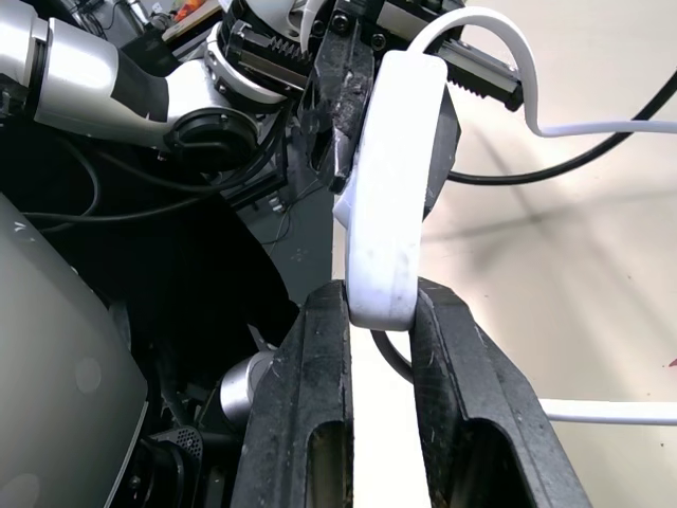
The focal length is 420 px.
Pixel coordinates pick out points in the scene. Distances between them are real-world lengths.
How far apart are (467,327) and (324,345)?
0.082 ft

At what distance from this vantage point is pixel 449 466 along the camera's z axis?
6.4 cm

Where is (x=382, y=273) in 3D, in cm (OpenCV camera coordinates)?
(1.0, 0.4, 8.2)

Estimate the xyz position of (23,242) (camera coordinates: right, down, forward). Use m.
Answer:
(-0.166, -0.006, 0.221)

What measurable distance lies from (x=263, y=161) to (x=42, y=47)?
14.7cm

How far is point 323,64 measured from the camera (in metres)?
0.127

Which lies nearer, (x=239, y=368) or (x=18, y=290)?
(x=18, y=290)

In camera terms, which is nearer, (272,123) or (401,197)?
(401,197)

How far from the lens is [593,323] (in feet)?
0.646

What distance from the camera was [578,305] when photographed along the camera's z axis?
0.206 metres

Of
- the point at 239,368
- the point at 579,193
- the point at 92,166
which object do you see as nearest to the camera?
the point at 579,193

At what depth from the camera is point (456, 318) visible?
74 millimetres

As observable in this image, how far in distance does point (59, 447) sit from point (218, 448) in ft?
0.567

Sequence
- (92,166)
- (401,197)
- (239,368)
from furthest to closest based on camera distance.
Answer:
(239,368), (92,166), (401,197)

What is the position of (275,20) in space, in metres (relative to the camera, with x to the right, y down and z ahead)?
(-0.028, -0.114, 0.202)

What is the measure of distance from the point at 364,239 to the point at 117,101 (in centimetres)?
25.8

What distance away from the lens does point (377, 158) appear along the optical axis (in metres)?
0.084

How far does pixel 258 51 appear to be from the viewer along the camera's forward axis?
0.223m

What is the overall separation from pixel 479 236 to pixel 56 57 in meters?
0.278

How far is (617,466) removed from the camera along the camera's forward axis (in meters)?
0.159

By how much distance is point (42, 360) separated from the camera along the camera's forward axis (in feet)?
0.696

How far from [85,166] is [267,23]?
0.710 feet

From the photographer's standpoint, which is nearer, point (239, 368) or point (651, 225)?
point (651, 225)
